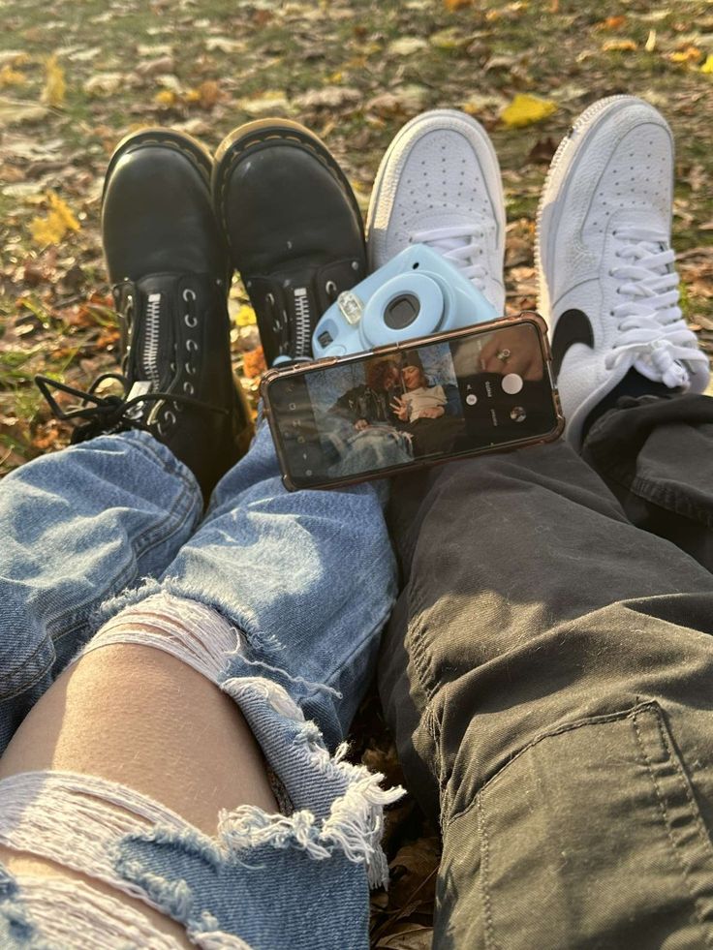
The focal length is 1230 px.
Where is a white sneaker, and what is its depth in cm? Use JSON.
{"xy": [442, 199], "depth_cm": 89.2}
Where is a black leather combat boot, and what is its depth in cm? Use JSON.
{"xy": [169, 309], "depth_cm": 85.7}
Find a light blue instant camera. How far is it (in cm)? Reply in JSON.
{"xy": [401, 304], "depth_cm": 77.1}
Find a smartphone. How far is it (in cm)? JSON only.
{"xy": [415, 403], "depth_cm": 71.7}
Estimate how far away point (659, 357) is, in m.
0.772
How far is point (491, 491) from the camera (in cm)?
66.8
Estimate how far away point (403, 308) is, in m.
0.770
